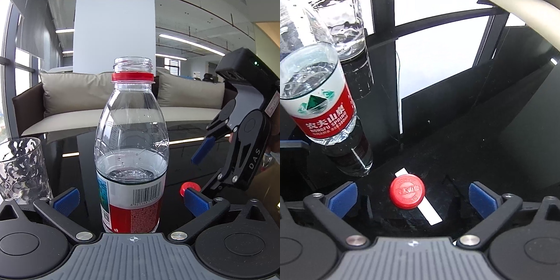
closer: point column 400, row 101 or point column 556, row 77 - point column 400, row 101
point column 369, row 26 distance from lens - 31.0cm
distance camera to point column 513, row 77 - 26.8cm
